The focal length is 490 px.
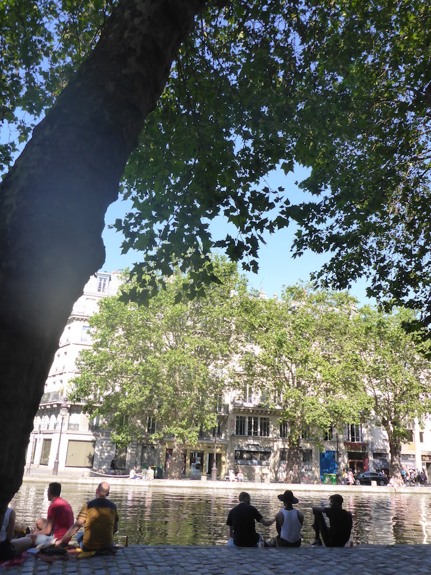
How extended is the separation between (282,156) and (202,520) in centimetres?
1183

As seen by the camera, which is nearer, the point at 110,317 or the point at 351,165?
the point at 351,165

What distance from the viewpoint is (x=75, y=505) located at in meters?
16.7

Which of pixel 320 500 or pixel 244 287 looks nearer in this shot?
pixel 320 500

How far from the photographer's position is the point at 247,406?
49.6 m

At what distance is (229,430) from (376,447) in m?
17.4

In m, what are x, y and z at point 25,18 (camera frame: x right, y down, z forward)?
(-3.36, -4.73, 8.69)

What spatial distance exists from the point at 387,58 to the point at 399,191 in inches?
124

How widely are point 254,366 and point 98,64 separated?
39.5 m

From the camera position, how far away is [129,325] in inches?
1467

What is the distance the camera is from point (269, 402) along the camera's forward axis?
40.4 m

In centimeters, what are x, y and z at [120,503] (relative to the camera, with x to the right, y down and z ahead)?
(-365, 830, 1898)

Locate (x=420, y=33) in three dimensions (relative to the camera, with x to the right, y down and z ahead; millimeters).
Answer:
(4269, -5282, 10258)

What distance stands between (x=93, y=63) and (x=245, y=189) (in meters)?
4.89

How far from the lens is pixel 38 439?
4825 centimetres

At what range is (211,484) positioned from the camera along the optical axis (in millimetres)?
31953

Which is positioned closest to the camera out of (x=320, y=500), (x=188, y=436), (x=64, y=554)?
(x=64, y=554)

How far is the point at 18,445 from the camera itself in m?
2.20

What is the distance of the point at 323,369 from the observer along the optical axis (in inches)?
1516

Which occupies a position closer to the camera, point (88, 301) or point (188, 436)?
point (188, 436)

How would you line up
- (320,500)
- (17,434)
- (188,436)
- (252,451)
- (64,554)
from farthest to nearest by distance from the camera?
(252,451) → (188,436) → (320,500) → (64,554) → (17,434)

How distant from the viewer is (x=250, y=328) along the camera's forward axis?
39188 millimetres

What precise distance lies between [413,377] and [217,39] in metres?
38.4
